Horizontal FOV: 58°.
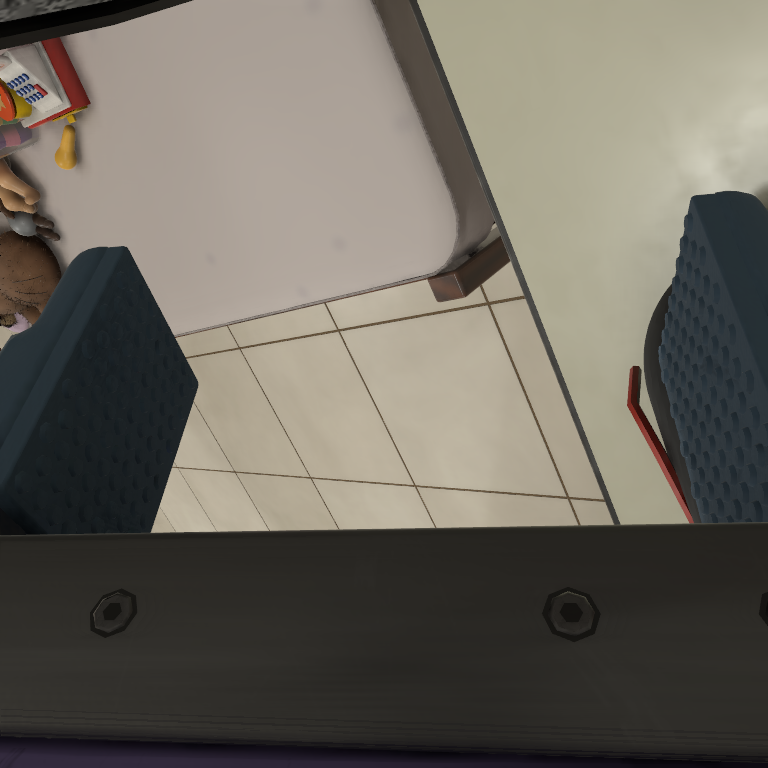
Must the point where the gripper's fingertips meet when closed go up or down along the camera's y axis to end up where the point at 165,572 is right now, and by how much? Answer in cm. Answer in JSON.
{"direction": "down", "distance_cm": 3.4}

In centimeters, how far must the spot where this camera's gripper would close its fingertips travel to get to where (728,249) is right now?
5.5

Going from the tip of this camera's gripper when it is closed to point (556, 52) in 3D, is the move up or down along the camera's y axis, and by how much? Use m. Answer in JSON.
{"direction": "up", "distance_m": 0.114}

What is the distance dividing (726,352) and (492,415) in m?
1.43

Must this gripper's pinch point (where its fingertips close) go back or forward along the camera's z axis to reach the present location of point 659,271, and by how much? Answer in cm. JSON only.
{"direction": "forward", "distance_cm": 16.1}

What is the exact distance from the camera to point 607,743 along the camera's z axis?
0.176 feet

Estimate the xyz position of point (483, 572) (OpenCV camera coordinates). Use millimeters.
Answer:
(9, 17, 64)

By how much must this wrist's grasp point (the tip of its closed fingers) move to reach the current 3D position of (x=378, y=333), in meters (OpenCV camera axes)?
(-0.017, -0.102, 1.478)

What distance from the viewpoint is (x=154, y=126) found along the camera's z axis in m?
1.24

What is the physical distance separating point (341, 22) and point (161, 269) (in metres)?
0.78

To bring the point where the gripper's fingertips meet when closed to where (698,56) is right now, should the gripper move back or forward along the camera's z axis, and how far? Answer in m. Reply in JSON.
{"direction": "forward", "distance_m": 0.111}

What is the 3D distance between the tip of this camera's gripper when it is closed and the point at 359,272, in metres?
0.98

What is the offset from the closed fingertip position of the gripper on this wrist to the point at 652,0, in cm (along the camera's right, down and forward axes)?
(8.9, -11.8, 11.0)

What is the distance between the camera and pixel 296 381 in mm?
1945

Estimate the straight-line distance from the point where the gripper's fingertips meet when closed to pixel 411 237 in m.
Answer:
0.88

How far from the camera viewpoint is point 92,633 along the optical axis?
66 millimetres

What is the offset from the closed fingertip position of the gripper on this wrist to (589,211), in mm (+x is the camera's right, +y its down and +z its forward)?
(84, -59, 167)

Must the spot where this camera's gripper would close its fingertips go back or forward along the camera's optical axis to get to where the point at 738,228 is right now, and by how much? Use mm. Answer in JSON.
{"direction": "back", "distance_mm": 30}

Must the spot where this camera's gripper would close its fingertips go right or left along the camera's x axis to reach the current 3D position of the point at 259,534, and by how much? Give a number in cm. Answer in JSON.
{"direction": "left", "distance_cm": 1.7}

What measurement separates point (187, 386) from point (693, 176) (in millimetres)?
213
